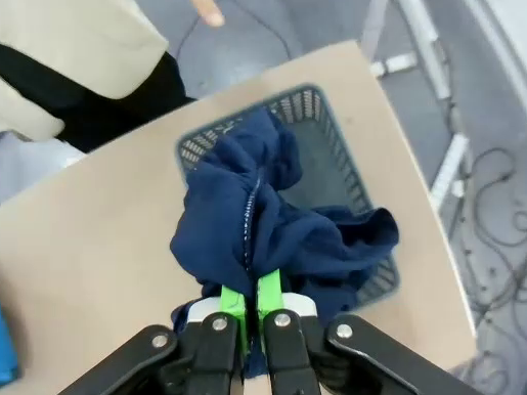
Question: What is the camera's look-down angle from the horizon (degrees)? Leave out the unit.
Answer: 79

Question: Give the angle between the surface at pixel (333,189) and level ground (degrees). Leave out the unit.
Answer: 2

